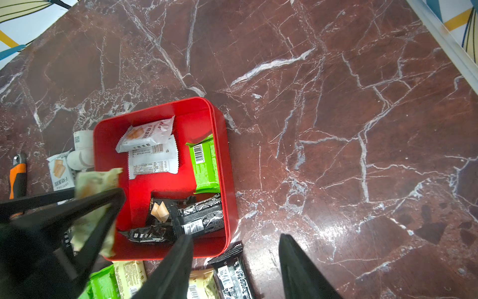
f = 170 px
The arm's lateral step to align the jaws with the white packet at (150, 134) is one hundred thirty-one millimetres left.
Along the gripper's pointing direction, the white packet at (150, 134) lies ahead of the fingertips by one hundred seventy-three millimetres.
The lateral move that lines the hand up with the green packet at (201, 151) is fifty-two millimetres left.
From where the picture was taken, the green packet at (201, 151) is about two hundred fifty-two millimetres away.
